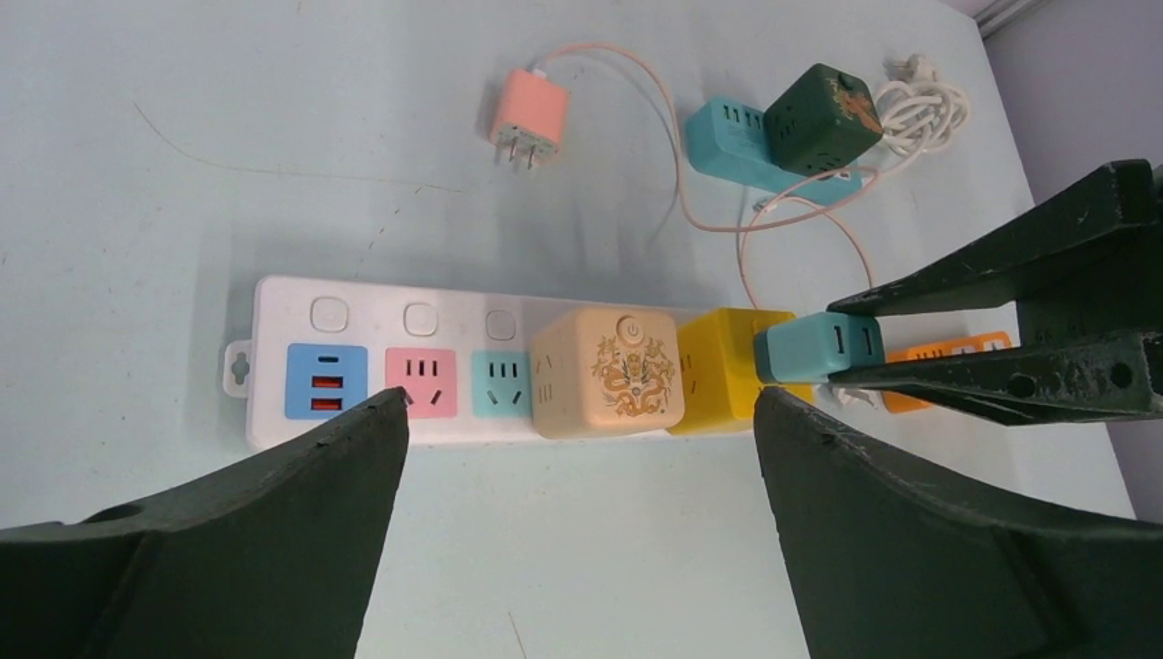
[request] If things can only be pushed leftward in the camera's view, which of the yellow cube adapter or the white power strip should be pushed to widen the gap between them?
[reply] the white power strip
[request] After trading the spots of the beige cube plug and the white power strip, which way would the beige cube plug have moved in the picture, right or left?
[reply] left
